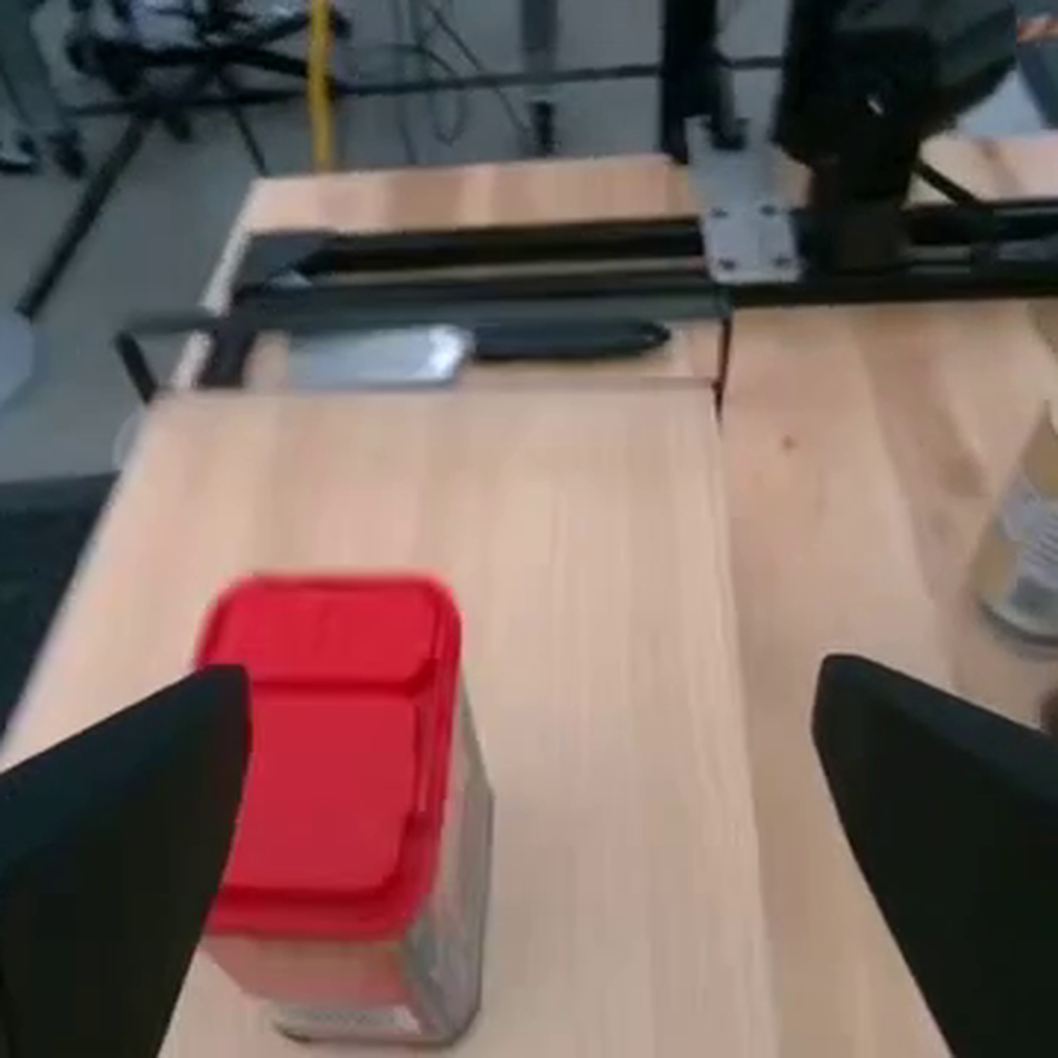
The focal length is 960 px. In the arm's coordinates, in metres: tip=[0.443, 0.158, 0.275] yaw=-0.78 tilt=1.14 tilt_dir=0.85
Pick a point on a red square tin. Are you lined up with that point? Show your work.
Red square tin: at (330, 768)
Spot straight below the gripper: (591, 1047)
Error right in the picture ≈ -0.037 m
Error up in the picture ≈ 0.017 m
Picture right, in the arm's axes = (cos(yaw), sin(yaw)) = (cos(-0.78), sin(-0.78)) = (0.711, -0.703)
Picture up, in the arm's axes = (-sin(yaw), cos(yaw)) = (0.703, 0.711)
Move = error right × picture right + error up × picture up = -0.037 × (0.711, -0.703) + 0.017 × (0.703, 0.711) = (-0.014, 0.038) m
New position = tip + move = (0.443, 0.158) + (-0.014, 0.038) = (0.429, 0.196) m
Length of the move = √((-0.014)² + 0.038²) = 0.040 m
Lined up (within 0.02 m)? 0.040 ≥ 0.02, so no
